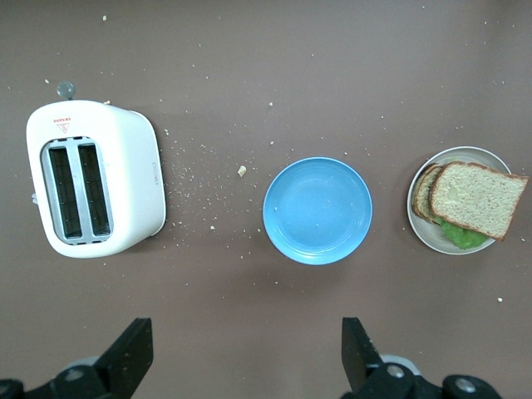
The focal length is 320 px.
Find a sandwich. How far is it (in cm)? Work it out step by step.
Pixel: (470, 199)
Edge pixels: (454, 243), (476, 163)
Size in pixels = sqrt((476 - 454)^2 + (243 - 163)^2) = 83 px
Actual size: about 14.3 cm
Distance = focal length * actual size / size in pixels = 320 * 14.3 / 83 = 55.1 cm
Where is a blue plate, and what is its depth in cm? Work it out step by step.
Pixel: (317, 209)
Edge pixels: (263, 211), (371, 211)
Size in pixels = 371 - 263 = 108 px
Actual size: about 19.6 cm
Distance = focal length * actual size / size in pixels = 320 * 19.6 / 108 = 58.1 cm
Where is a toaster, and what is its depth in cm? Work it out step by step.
Pixel: (93, 151)
Edge pixels: (86, 100), (108, 254)
Size in pixels = sqrt((108 - 86)^2 + (254 - 100)^2) = 156 px
Actual size: about 21.2 cm
Distance = focal length * actual size / size in pixels = 320 * 21.2 / 156 = 43.5 cm
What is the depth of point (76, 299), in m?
0.635
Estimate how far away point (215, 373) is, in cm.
65.3
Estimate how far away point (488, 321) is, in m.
0.629
